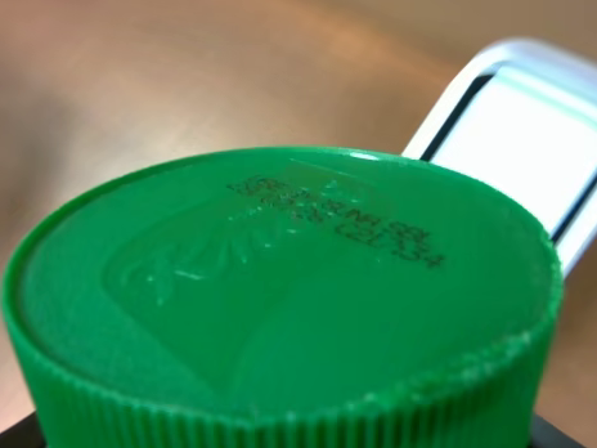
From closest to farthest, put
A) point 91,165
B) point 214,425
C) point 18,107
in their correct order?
point 214,425 → point 91,165 → point 18,107

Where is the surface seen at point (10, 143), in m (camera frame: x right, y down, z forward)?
(-0.223, -0.062, 0.317)

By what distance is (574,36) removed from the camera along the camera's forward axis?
0.808 feet

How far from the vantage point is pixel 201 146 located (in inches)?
12.09

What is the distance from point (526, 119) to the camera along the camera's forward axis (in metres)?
0.200

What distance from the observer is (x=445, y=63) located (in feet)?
1.048

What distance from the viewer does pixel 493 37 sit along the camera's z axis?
0.918 ft

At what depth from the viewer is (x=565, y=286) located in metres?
0.253

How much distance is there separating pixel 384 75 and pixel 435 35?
0.045 m

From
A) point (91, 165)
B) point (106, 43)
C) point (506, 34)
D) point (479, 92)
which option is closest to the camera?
point (479, 92)

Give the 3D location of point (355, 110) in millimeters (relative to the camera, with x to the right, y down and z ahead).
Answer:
(43, -85, 313)

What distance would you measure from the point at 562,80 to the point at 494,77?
3.0cm

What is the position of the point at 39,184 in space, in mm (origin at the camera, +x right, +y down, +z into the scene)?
(-190, -29, 300)

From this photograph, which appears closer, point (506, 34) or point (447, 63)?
point (506, 34)

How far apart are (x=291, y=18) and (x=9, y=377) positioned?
334 mm

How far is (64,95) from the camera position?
13.14 inches

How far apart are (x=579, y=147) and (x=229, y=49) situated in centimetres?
26.5

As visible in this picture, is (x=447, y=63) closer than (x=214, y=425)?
No

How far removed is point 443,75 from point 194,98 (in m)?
0.194

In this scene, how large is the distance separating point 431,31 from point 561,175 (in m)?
0.166

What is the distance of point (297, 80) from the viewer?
32.8 centimetres

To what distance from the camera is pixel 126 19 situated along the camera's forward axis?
0.366 metres

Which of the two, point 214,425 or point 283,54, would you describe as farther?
point 283,54
